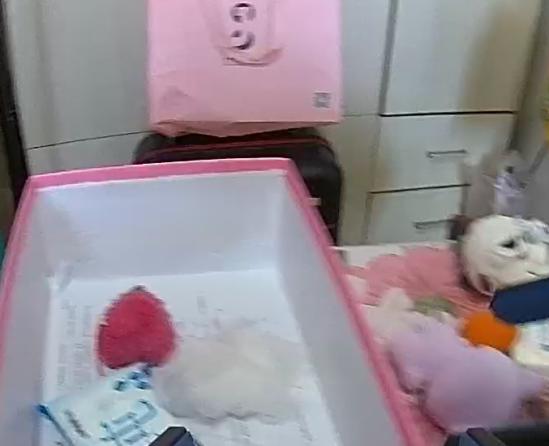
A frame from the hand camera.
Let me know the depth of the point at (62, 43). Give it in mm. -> That's 977 mm.
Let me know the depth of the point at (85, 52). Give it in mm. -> That's 997 mm.
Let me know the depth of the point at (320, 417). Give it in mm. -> That's 389 mm.
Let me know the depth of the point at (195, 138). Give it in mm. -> That's 1027 mm.
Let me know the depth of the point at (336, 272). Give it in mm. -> That's 361 mm.
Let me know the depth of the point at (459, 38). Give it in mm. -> That's 1153 mm.
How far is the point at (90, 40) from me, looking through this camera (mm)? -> I'd say 987 mm.
